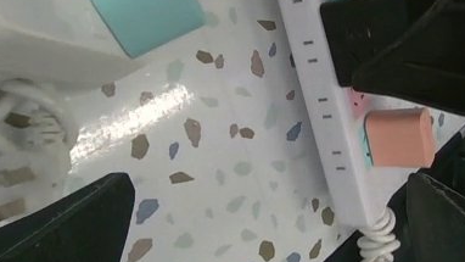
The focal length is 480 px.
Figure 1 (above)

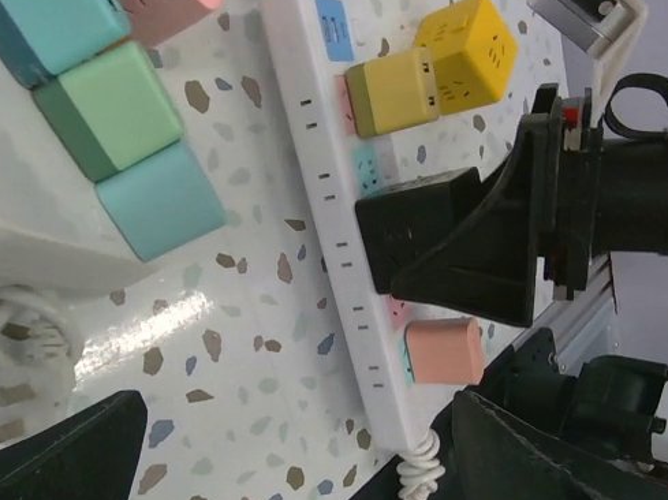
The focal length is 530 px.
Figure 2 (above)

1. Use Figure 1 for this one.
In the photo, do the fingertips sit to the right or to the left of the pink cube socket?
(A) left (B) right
A
